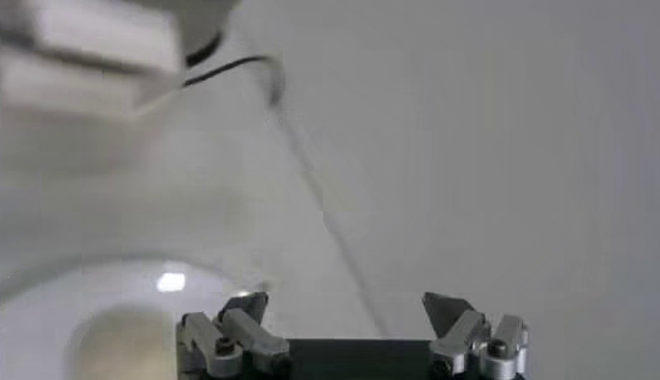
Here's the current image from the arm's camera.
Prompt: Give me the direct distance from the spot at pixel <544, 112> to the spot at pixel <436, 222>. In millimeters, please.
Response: 181 mm

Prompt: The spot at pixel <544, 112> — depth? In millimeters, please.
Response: 426 mm

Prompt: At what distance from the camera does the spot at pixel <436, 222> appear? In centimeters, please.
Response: 53.1 cm

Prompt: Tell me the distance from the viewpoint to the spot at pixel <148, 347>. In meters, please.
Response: 0.326 m

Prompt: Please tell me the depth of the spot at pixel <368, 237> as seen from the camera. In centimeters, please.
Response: 54.9 cm

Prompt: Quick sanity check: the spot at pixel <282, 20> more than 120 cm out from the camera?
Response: no

